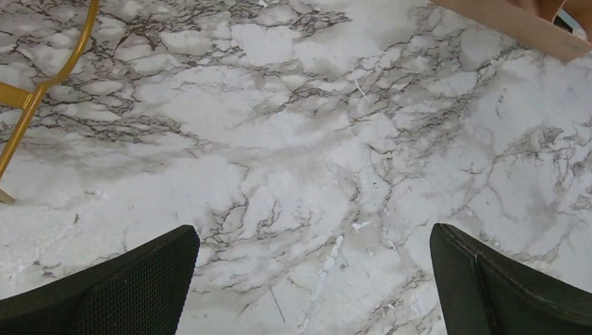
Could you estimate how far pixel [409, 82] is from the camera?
422 mm

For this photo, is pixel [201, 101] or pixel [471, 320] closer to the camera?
Pixel [471, 320]

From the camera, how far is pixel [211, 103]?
347 mm

